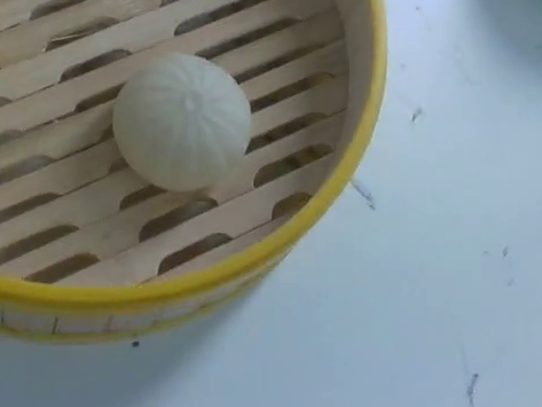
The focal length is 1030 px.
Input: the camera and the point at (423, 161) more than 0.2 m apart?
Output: Yes.
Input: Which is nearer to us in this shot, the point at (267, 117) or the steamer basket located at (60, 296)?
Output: steamer basket located at (60, 296)
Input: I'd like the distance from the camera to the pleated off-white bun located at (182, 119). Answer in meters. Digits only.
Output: 0.366
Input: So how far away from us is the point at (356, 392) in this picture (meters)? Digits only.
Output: 0.417
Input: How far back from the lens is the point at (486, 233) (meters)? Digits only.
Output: 0.454
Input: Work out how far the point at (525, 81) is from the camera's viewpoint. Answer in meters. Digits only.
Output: 0.482
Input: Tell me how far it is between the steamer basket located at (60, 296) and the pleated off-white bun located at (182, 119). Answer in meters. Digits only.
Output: 0.078
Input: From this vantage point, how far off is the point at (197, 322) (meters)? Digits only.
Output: 0.409
